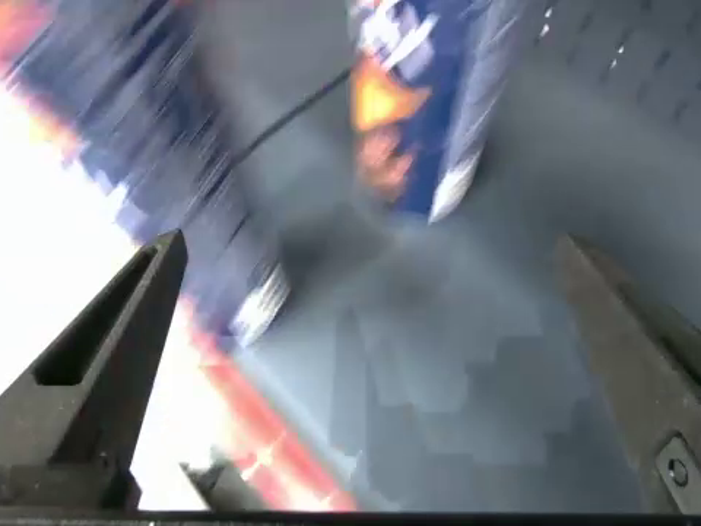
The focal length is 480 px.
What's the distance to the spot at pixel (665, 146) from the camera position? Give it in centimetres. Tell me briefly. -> 30.9 centimetres or so.
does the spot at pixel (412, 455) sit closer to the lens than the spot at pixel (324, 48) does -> yep
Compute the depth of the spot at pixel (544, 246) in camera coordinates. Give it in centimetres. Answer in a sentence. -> The depth is 27.5 centimetres.
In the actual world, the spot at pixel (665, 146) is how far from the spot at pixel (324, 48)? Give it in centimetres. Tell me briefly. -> Roughly 23.4 centimetres in a straight line.
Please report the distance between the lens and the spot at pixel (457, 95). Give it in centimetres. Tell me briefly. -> Looks like 19.1 centimetres.
